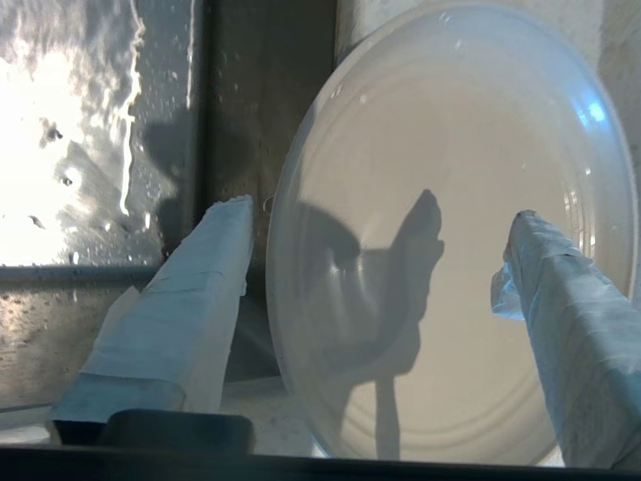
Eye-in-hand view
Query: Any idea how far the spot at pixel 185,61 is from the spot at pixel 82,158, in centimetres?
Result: 10.7 centimetres
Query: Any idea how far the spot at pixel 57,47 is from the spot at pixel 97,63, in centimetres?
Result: 2.5 centimetres
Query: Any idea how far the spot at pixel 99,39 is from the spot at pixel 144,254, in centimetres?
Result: 15.8 centimetres
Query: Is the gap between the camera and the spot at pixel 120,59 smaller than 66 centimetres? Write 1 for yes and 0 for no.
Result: 1
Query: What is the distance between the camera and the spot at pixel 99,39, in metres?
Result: 0.314 metres
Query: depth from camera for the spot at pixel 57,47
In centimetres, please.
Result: 30.4 centimetres
